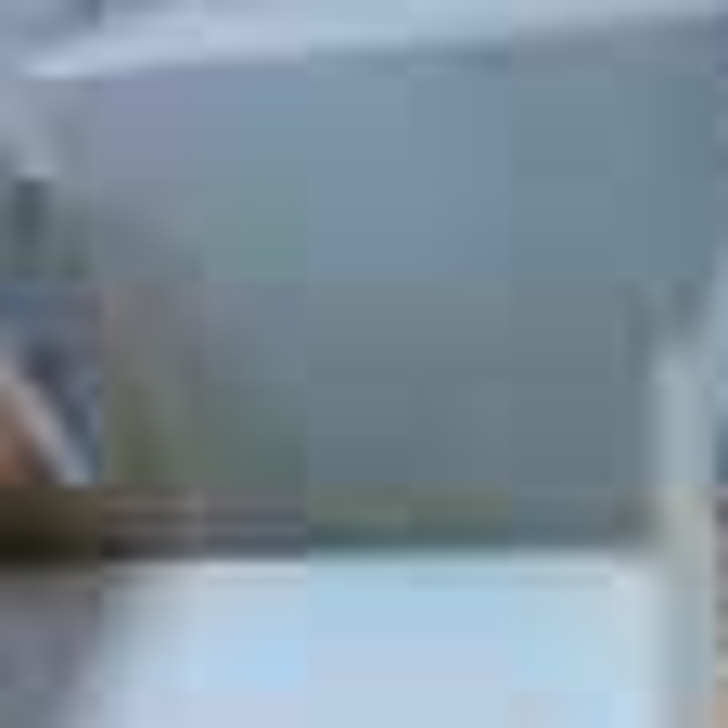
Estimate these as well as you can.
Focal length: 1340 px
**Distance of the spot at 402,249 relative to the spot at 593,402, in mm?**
approx. 96 mm

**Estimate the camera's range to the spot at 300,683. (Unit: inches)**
approx. 15.5 in

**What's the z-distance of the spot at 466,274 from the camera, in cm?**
approx. 49.2 cm

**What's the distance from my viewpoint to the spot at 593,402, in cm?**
approx. 51.3 cm

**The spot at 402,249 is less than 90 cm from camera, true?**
yes

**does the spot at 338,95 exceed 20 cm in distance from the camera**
yes

